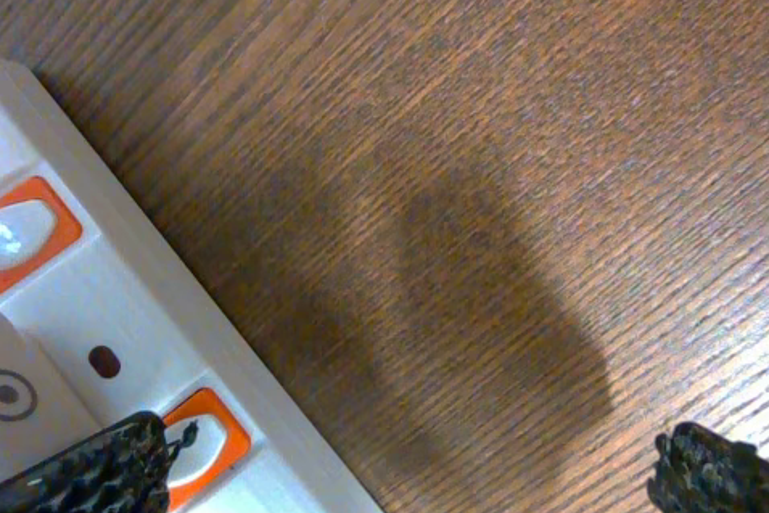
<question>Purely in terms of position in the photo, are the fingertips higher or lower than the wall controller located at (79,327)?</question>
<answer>The fingertips are lower in the photo.</answer>
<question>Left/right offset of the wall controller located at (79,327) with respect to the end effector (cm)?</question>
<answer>6.7 cm left or so.</answer>
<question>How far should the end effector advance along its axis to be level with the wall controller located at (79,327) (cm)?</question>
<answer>I'd say 1.4 cm.</answer>
